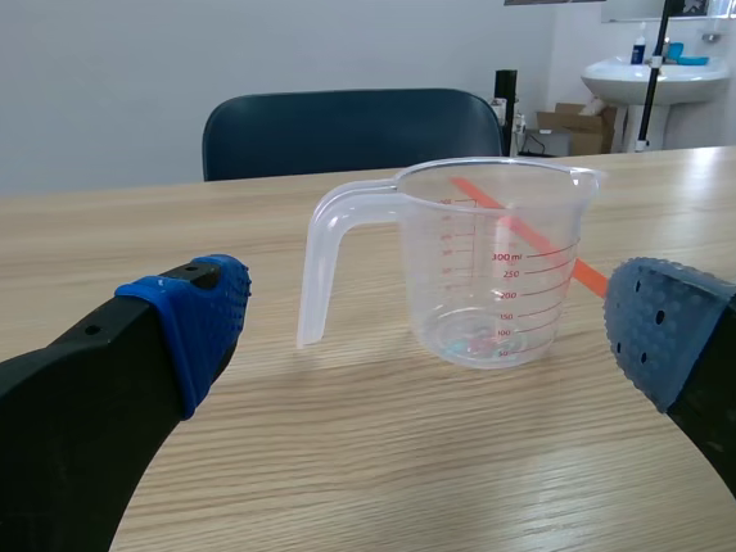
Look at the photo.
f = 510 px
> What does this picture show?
A clear plastic measuring jug with red markings stands on a light wooden table between two dark gripper fingers with blue tips, with a dark chair and a white sink in the background.
> please estimate depth for the point located at [491, 258]
Reply in plain English.
It's 211 millimeters away.
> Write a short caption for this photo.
Clear measuring cup between gripper fingers
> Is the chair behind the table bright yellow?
No, it's dark blue.
